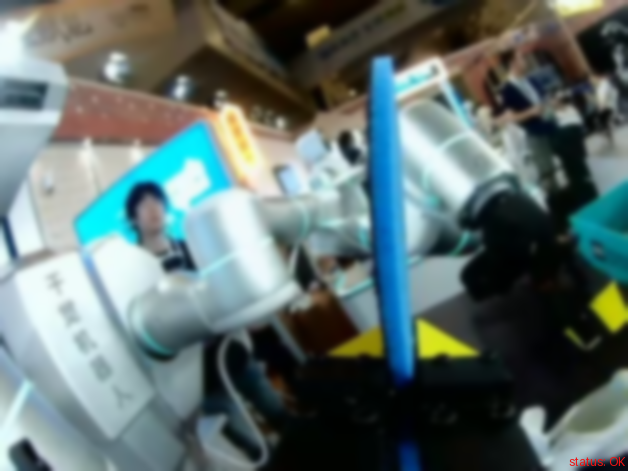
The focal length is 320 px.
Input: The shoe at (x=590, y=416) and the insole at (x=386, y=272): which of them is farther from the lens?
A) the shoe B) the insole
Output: A
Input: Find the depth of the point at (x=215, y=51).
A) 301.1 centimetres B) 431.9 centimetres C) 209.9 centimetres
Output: B
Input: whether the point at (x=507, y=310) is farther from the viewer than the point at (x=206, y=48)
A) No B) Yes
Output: A
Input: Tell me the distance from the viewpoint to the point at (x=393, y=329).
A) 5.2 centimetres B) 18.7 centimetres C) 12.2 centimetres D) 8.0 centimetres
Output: D
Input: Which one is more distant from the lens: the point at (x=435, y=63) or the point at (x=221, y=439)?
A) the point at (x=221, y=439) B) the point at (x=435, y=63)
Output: B
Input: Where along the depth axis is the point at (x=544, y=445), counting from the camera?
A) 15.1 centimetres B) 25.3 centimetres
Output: B
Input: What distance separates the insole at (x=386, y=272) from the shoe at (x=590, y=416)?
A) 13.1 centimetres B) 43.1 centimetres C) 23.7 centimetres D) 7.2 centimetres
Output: B
